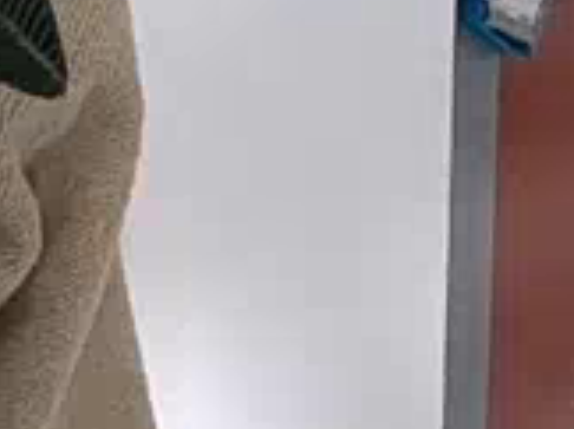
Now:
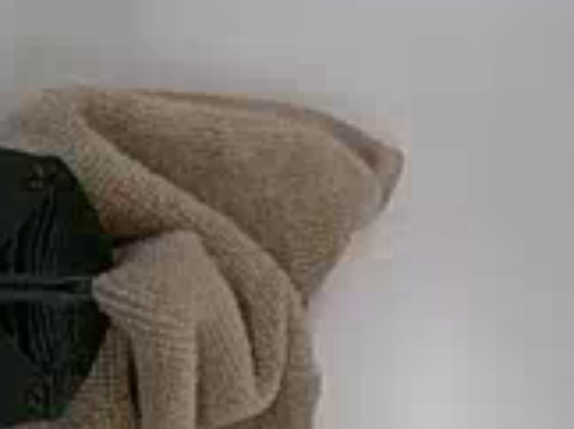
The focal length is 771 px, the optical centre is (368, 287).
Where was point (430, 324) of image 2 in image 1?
[163, 303]
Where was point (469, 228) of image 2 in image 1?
[188, 213]
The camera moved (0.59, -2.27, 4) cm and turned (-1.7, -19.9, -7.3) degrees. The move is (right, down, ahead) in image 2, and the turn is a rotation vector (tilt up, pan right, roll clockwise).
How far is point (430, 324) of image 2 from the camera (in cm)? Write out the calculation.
Same point in image 1: (163, 303)
Lens distortion: small
Without the rotation = (163, 303) rotated by (1.7, 19.9, 7.3) degrees = (436, 271)
Disparity in y = 271 - 324 = -53 px
Pixels from centre = 271 - 287 = -16 px
Depth = (focal length · move down - pixels from centre · move ahead) / disparity = (771 · (-2.27) - (-16) · 4) / (-53) = (-1750.17 - (-64)) / (-53) = -1686.17 / (-53) = 31.8 cm
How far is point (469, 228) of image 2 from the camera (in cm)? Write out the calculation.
Same point in image 1: (188, 213)
Lens distortion: small
Without the rotation = (188, 213) rotated by (1.7, 19.9, 7.3) degrees = (471, 186)
Disparity in y = 186 - 228 = -42 px
Pixels from centre = 186 - 287 = -101 px
Depth = (focal length · move down - pixels from centre · move ahead) / disparity = (771 · (-2.27) - (-101) · 4) / (-42) = (-1750.17 - (-404)) / (-42) = -1346.17 / (-42) = 32.1 cm
